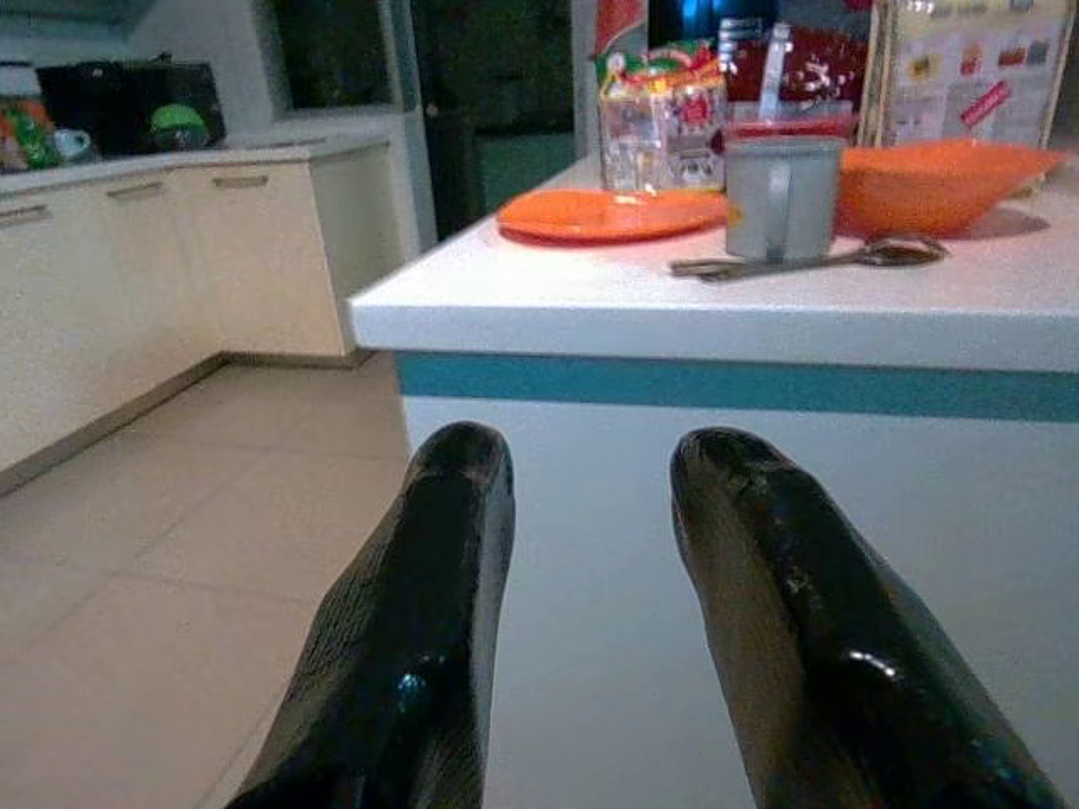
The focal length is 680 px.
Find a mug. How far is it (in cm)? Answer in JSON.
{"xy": [781, 177], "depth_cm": 45.7}
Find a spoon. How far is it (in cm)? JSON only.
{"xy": [901, 248], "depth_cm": 47.1}
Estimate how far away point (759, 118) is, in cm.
72.8
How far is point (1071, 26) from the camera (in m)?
0.573
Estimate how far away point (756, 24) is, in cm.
81.0
